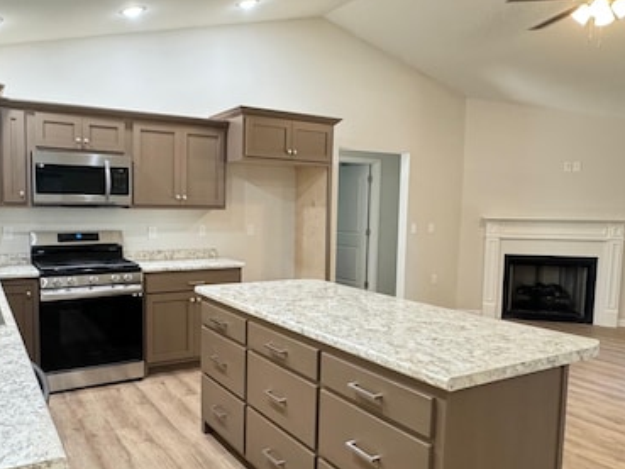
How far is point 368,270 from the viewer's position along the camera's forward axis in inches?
274

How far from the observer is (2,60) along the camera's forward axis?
146 inches

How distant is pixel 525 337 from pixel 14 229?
3662mm

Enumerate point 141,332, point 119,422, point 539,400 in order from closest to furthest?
1. point 539,400
2. point 119,422
3. point 141,332

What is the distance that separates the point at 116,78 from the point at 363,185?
12.2 feet

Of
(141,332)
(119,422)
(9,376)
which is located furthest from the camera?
(141,332)

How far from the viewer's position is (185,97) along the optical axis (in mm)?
4591

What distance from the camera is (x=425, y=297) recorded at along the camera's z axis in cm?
666

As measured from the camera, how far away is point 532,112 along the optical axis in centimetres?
679

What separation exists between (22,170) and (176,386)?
2.01 meters

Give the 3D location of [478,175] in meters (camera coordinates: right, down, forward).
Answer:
(2.09, -0.75, 6.91)

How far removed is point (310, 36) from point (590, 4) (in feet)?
8.71

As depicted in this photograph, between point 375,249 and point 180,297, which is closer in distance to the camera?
point 180,297

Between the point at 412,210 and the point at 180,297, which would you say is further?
the point at 412,210

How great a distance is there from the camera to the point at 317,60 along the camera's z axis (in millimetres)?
5496

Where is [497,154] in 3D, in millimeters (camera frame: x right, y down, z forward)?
(2304, -1005, 6889)

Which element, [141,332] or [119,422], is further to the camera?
[141,332]

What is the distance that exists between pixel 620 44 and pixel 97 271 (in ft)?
15.7

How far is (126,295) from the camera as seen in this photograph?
368 cm

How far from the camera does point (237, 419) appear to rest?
8.44ft

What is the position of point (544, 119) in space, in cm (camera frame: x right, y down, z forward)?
(281, -141, 676)

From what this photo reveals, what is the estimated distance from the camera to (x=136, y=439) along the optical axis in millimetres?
2848

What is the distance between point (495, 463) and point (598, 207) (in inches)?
233
